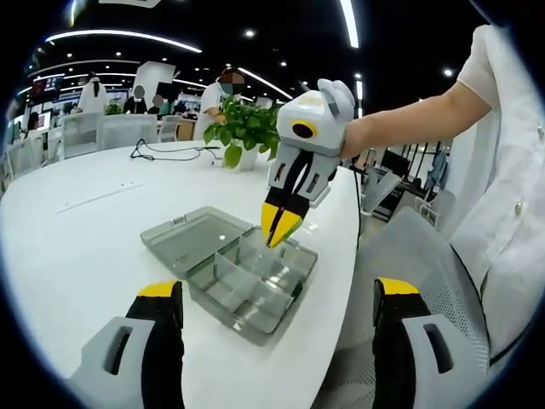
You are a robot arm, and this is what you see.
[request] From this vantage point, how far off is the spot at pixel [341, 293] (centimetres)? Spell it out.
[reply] twenty-five centimetres
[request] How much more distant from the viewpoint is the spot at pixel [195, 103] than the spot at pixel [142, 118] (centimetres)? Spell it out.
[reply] three hundred forty-nine centimetres
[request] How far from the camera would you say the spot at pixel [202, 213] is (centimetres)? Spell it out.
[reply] thirty-two centimetres
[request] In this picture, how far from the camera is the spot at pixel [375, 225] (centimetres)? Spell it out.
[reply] two hundred fifty centimetres
